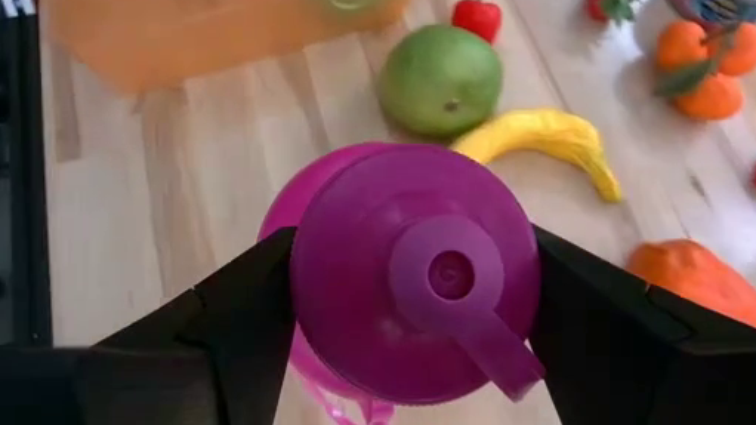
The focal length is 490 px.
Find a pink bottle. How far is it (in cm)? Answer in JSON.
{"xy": [417, 264], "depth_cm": 7.7}
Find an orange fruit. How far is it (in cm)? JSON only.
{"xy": [676, 264], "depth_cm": 26.9}
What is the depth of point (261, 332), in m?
0.078
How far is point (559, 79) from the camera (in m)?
0.385
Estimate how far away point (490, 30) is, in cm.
36.8
